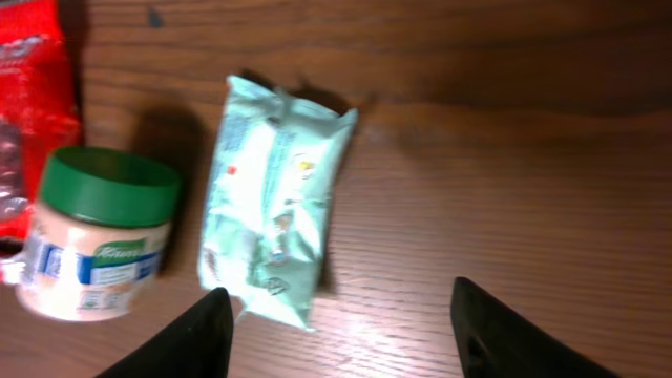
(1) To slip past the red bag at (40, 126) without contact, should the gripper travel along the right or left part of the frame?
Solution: right
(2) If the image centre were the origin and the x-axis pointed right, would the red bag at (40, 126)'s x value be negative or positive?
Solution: negative
